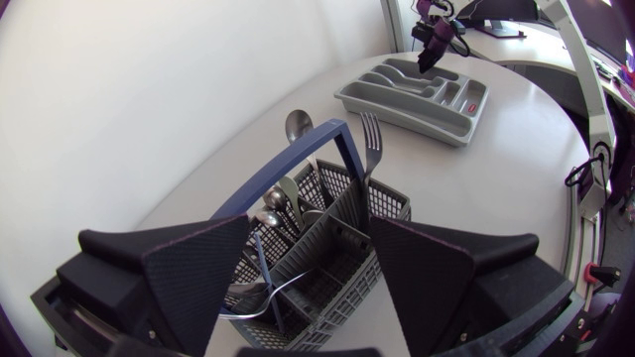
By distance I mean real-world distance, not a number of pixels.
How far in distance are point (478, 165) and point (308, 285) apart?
1.212ft

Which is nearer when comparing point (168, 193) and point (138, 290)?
point (138, 290)

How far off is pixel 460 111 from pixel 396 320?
481 millimetres

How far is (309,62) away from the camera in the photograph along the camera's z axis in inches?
32.79

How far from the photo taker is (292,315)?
0.263 metres

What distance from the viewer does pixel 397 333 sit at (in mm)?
209

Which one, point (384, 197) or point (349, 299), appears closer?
point (349, 299)

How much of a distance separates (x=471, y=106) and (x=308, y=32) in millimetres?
644

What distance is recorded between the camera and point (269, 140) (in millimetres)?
617

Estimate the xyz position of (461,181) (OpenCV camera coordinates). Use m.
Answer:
(0.274, 0.036, 0.333)

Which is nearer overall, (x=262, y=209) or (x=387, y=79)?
(x=262, y=209)

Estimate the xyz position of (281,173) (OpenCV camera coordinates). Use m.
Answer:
(-0.021, 0.009, 0.174)

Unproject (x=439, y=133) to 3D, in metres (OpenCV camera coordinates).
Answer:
(0.259, -0.056, 0.391)

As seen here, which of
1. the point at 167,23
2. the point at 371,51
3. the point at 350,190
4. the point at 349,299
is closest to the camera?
the point at 349,299

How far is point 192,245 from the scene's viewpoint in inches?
2.46

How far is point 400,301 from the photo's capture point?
0.250 feet

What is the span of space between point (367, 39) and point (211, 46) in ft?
2.672

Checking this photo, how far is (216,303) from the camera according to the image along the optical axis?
0.245ft

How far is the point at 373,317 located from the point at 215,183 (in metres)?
0.480

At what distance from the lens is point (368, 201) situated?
0.281m

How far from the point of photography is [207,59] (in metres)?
0.572

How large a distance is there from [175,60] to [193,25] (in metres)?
0.120

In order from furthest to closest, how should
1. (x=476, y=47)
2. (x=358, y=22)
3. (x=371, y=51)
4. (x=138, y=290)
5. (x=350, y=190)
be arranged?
(x=371, y=51), (x=358, y=22), (x=476, y=47), (x=350, y=190), (x=138, y=290)
